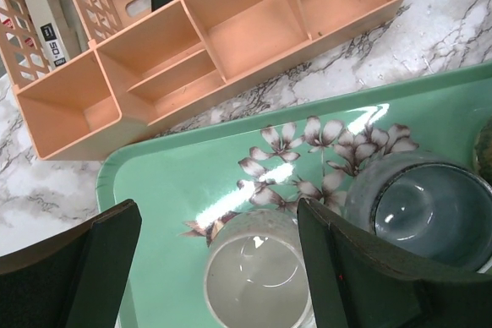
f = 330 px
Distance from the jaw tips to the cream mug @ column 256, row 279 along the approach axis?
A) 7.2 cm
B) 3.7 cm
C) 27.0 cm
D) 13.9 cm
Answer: B
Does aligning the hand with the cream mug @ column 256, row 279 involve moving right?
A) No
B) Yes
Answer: B
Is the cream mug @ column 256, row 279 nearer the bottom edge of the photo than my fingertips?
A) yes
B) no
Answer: A
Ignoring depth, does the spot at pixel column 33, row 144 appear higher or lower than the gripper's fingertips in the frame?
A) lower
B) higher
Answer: B
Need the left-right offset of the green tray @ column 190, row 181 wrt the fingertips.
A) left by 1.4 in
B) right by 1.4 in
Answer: A
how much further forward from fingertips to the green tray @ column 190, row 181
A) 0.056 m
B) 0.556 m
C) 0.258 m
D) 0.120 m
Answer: D
